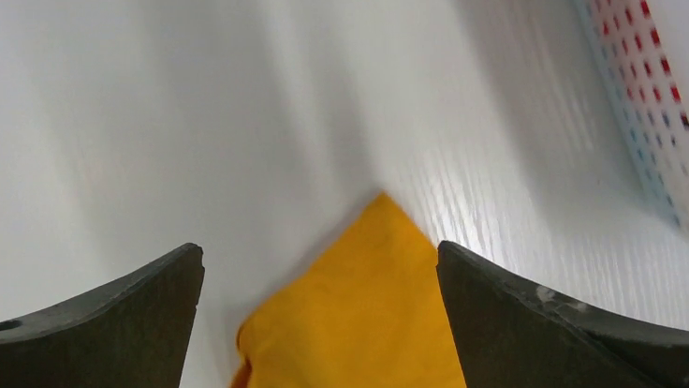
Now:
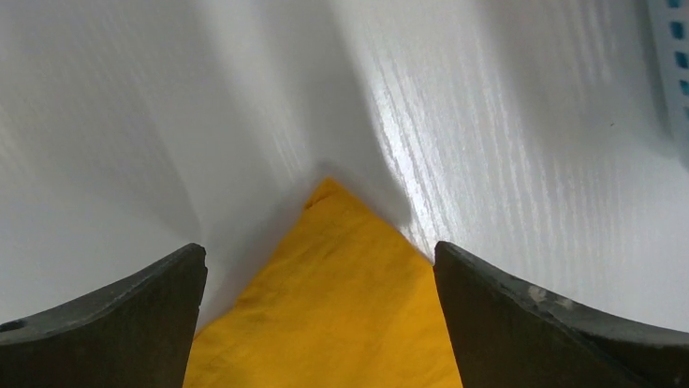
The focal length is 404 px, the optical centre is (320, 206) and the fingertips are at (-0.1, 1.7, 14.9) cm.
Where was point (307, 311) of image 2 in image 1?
[352, 294]
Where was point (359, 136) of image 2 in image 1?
[406, 166]
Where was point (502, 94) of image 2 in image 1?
[509, 149]
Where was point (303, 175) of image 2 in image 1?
[365, 188]
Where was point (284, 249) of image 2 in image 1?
[343, 240]
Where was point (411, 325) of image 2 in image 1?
[433, 319]
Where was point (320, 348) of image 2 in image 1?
[358, 327]
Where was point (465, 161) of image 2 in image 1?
[482, 192]
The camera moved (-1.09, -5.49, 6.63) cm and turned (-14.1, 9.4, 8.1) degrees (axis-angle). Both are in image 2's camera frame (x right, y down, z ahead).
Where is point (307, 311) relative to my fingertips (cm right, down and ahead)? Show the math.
Same point in image 1: (352, 294)
Lens distortion: small
With the camera's turn undone = (352, 294) rotated by (14.1, -9.4, -8.1) degrees = (290, 193)
Disparity in y = 193 − 311 = -118 px
Pixels from centre = 193 − 206 = -13 px
Depth = (focal length × move down − pixels from centre × move ahead) ÷ disparity = (404 × (-5.49) − (-13) × 6.63) ÷ (-118) = (-2217.96 − (-86.19)) ÷ (-118) = -2131.77 ÷ (-118) = 18.1 cm
Right of the camera = (x − centre x) × depth ÷ focal length = (307 − 320) × 18.1 ÷ 404 = -0.6 cm
Down from the camera = (y − centre y) × depth ÷ focal length = (311 − 206) × 18.1 ÷ 404 = 4.7 cm
From the fingertips = (right, down, depth) − fingertips = (-0.6, 4.7, 18.1) − (-0.1, 1.7, 14.9) = (-0.5, 3.0, 3.2) cm
Between the fingers? no
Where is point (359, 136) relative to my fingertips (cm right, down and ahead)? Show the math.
Same point in image 1: (406, 166)
Lens distortion: small
With the camera's turn undone = (406, 166) rotated by (14.1, -9.4, -8.1) degrees = (327, 55)
Disparity in y = 55 − 136 = -81 px
Pixels from centre = 55 − 206 = -151 px
Depth = (focal length × move down − pixels from centre × move ahead) ÷ disparity = (404 × (-5.49) − (-151) × 6.63) ÷ (-81) = (-2217.96 − (-1001.13)) ÷ (-81) = -1216.83 ÷ (-81) = 15.0 cm
Right of the camera = (x − centre x) × depth ÷ focal length = (359 − 320) × 15.0 ÷ 404 = 1.4 cm
Down from the camera = (y − centre y) × depth ÷ focal length = (136 − 206) × 15.0 ÷ 404 = -2.6 cm
From the fingertips = (right, down, depth) − fingertips = (1.4, -2.6, 15.0) − (-0.1, 1.7, 14.9) = (1.5, -4.3, 0.1) cm
Between the fingers? no
